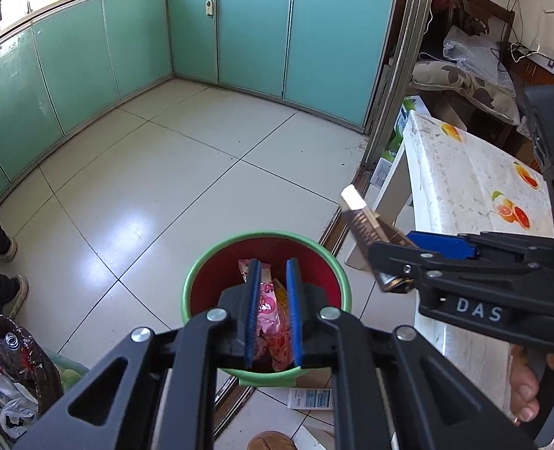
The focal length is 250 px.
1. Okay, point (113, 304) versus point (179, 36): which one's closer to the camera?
point (113, 304)
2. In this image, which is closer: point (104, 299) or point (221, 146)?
point (104, 299)
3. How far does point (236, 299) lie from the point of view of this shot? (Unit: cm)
8.8
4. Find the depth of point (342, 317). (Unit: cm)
8.1
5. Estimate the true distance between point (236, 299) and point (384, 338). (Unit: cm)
5.5
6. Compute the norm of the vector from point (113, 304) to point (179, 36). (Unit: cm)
145.3
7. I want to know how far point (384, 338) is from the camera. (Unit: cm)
7.4
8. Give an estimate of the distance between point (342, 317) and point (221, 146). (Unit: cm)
95.7
